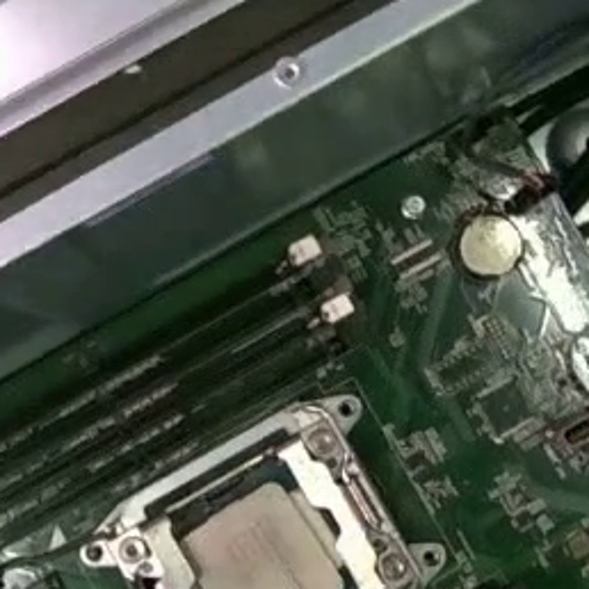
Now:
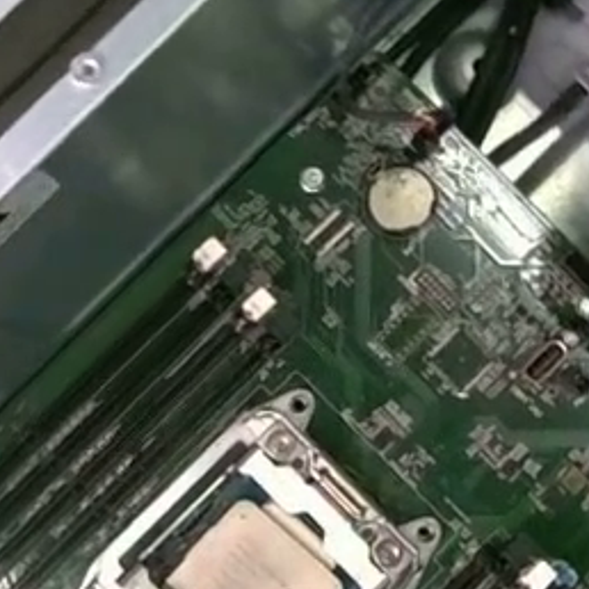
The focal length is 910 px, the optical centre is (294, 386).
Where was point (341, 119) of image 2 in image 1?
[454, 158]
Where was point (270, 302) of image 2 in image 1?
[348, 309]
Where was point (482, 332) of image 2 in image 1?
[532, 387]
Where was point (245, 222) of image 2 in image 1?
[341, 229]
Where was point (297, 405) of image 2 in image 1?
[345, 409]
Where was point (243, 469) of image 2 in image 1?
[280, 454]
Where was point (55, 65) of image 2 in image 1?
[263, 60]
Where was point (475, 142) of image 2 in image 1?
[571, 211]
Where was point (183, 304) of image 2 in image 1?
[266, 289]
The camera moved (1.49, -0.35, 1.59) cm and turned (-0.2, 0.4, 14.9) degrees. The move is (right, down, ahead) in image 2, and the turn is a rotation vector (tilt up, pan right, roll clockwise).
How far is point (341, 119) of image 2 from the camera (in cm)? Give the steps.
Same point in image 1: (454, 158)
Lens distortion: small
With the camera's turn undone = (454, 158) rotated by (0.2, -0.4, -14.9) degrees = (383, 122)
Parallax in x = 383 - 341 = 42 px
Pixels from centre = 383 - 294 = 89 px
Depth = (focal length * move right - pixels from centre * move ahead) / parallax = (910 * 1.49 - 89 * 1.59) / 42 = (1355.9 - 141.51) / 42 = 1214.39 / 42 = 28.9 cm
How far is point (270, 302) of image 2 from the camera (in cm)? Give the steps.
Same point in image 1: (348, 309)
Lens distortion: small
With the camera's turn undone = (348, 309) rotated by (0.2, -0.4, -14.9) degrees = (320, 295)
Parallax in x = 320 - 270 = 50 px
Pixels from centre = 320 - 294 = 26 px
Depth = (focal length * move right - pixels from centre * move ahead) / parallax = (910 * 1.49 - 26 * 1.59) / 50 = (1355.9 - 41.34) / 50 = 1314.56 / 50 = 26.3 cm
